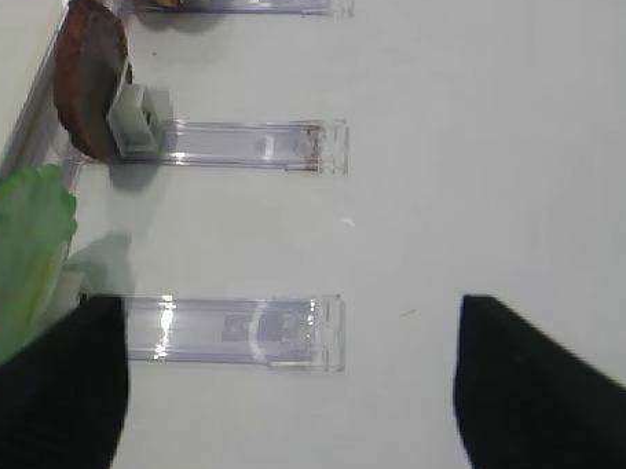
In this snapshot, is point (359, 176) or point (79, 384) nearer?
point (79, 384)

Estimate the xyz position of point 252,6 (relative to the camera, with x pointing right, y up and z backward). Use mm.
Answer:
(-42, 159, -460)

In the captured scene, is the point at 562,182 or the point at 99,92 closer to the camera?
the point at 99,92

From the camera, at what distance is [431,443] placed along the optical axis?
0.292 metres

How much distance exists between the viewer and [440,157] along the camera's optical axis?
1.260 feet

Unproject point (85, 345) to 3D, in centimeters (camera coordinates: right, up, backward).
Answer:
(-3.3, -1.6, -9.7)

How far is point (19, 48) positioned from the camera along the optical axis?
419 millimetres

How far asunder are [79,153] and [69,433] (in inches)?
11.96

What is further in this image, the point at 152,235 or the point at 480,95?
the point at 480,95

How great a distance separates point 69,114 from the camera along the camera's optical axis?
312mm

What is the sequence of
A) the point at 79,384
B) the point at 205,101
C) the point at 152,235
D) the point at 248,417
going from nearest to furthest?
the point at 79,384 → the point at 248,417 → the point at 152,235 → the point at 205,101

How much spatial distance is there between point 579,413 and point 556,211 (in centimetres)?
30.2

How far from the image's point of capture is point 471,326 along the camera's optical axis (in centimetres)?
11.4

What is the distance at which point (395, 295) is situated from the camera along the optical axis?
0.331 meters

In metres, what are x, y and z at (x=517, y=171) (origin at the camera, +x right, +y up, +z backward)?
(0.115, 0.036, -0.380)

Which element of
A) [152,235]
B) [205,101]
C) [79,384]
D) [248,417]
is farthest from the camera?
[205,101]

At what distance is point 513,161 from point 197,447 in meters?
0.230

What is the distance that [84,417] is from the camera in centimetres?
9.9

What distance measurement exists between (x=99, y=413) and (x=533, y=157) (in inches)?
13.04

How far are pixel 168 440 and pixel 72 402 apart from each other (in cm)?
20.6

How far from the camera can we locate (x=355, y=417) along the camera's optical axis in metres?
0.296

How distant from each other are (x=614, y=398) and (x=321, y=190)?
287mm

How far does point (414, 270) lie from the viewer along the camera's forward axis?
0.340 m
